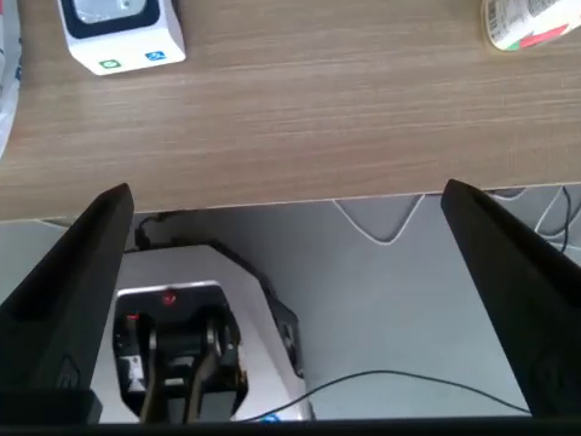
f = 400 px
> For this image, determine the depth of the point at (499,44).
36.9 centimetres
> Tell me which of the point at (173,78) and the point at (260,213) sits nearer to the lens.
the point at (173,78)
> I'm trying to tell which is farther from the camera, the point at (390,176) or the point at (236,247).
the point at (236,247)
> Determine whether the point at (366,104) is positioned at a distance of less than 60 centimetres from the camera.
yes
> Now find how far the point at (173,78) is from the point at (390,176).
22.9 centimetres
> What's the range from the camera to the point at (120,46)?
32.9 centimetres
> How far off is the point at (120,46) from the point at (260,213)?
77.1 centimetres
